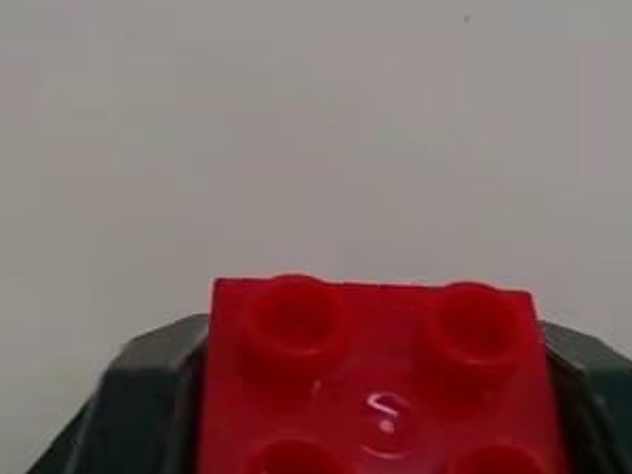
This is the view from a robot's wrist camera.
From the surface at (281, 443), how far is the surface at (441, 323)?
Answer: 1.9 centimetres
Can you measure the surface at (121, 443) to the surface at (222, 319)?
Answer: 1.7 centimetres
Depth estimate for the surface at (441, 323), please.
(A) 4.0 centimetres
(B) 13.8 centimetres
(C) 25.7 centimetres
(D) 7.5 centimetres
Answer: D
